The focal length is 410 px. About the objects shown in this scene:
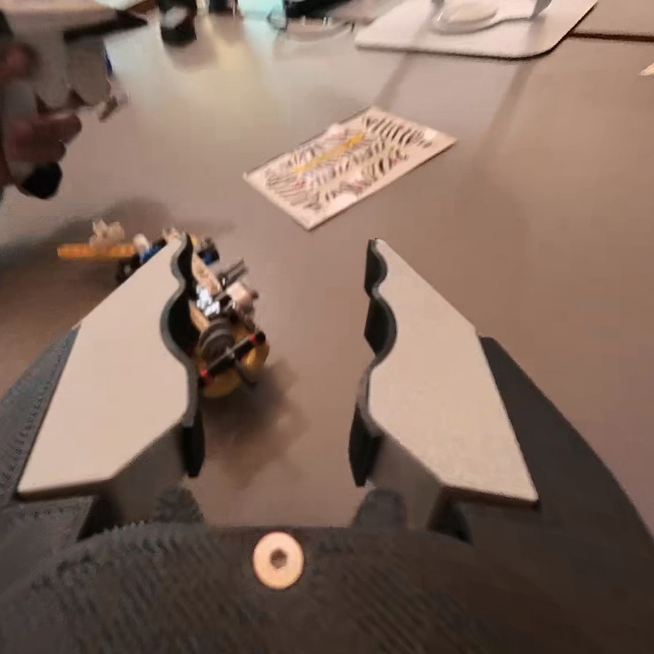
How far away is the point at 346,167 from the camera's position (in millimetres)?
329

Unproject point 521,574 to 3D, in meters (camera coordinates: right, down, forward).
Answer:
(0.024, 0.030, 0.060)

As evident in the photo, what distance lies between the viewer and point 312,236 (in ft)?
0.939

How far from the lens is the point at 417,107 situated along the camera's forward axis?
0.368 m

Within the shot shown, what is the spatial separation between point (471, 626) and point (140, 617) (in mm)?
36

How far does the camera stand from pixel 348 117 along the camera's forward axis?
0.377m

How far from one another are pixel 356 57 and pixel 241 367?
439 mm

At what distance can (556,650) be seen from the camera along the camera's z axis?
2.01 inches

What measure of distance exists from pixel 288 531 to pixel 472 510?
0.027 m

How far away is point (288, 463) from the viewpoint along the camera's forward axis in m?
0.198

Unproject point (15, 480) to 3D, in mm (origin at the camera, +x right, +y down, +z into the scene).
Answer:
(-47, 22, 60)

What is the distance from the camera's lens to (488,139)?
0.324 m

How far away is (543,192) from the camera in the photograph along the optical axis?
11.05 inches

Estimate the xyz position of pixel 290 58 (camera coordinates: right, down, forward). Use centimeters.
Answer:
(-5.0, -34.9, 48.6)

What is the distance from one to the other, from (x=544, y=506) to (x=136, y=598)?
0.183 ft

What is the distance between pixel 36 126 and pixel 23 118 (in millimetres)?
11

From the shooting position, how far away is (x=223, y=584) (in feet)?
0.167
